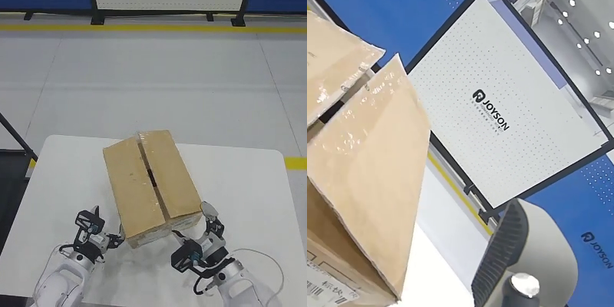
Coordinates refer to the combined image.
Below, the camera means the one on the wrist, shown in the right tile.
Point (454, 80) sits 2.41m from the camera.
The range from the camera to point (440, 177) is 2.32m.
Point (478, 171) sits 2.61m from the camera.
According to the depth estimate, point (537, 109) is 2.39m from the camera.
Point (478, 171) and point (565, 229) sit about 0.93m from each other.
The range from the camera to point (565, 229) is 2.61m.
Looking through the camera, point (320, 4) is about 2.37m away.
